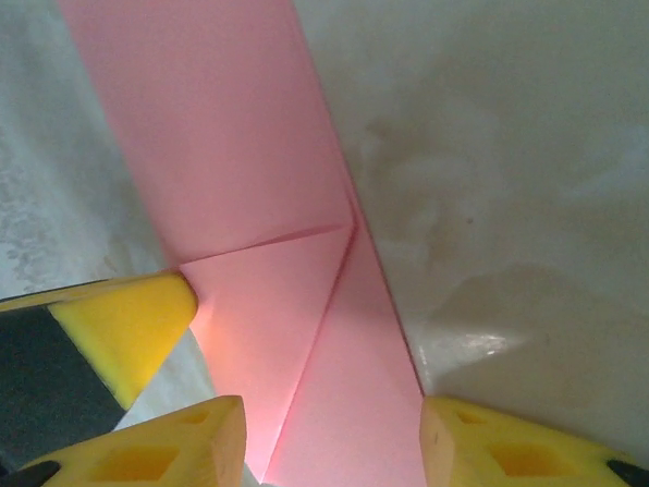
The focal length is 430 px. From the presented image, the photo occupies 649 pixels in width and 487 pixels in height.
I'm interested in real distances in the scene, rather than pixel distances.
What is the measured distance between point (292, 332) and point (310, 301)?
0.63 inches

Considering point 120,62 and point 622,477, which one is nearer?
point 622,477

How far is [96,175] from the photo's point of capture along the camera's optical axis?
0.184 metres

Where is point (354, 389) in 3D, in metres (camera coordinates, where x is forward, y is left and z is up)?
(0.111, -0.008, -0.038)

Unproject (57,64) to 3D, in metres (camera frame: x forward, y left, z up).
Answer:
(0.170, 0.105, 0.070)

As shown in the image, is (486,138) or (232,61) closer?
(486,138)

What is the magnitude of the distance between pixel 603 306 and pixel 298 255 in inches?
2.60

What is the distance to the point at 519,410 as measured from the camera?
0.078 metres

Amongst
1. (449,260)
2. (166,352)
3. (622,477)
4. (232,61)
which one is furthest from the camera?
(166,352)

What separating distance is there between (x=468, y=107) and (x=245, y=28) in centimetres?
5.4

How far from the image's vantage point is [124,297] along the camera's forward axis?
12.6cm

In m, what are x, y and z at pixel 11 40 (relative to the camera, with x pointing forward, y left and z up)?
(0.195, 0.140, 0.091)

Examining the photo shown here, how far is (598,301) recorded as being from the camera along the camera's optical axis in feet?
0.204

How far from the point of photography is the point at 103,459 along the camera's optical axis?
65 millimetres

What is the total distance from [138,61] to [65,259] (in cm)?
19.1

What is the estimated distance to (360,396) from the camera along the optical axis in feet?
0.362

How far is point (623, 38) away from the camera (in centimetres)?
5.0

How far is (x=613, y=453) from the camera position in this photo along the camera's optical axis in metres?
0.063

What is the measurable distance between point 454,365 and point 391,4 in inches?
2.62

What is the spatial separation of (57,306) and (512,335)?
0.364 ft

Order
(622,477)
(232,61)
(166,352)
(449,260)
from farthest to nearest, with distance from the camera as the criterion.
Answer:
(166,352)
(232,61)
(449,260)
(622,477)

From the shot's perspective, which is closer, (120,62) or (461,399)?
(461,399)

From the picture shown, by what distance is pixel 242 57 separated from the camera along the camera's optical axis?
0.317 feet
